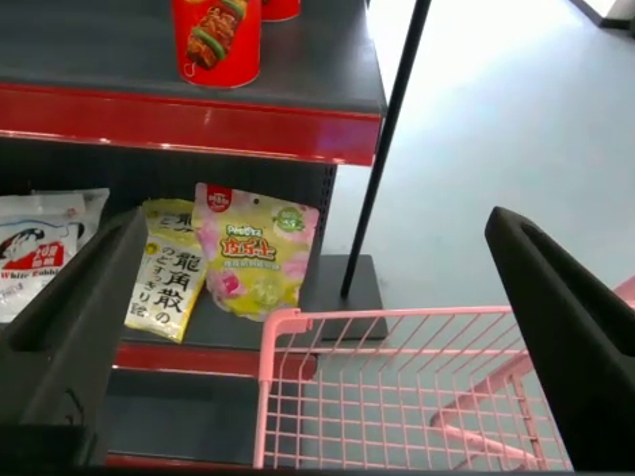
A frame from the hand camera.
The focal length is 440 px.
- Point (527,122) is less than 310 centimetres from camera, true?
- yes
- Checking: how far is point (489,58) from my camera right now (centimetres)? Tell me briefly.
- From where the picture was taken, point (489,58) is about 258.6 centimetres away.
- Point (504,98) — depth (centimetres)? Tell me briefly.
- Seen from the camera, point (504,98) lies at a depth of 235.9 centimetres.
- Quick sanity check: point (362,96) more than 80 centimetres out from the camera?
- no
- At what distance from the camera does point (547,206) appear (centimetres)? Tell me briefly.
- Relative to the camera, point (547,206) sits at a depth of 186.9 centimetres.
